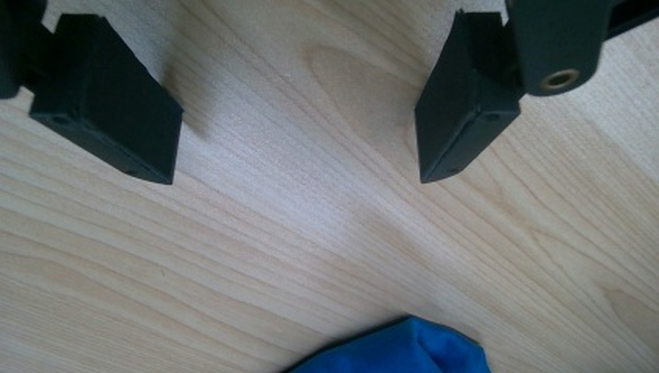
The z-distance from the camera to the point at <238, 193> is 116 mm.
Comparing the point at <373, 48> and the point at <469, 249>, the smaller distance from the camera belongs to the point at <373, 48>.
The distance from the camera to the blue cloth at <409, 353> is 136 mm.
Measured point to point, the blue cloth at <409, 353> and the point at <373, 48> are 116 mm apart.
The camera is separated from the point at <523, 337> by 156 mm.
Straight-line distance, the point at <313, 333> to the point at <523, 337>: 97 mm.
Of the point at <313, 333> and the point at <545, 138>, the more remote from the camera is the point at <313, 333>.
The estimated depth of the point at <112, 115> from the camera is 66 mm.
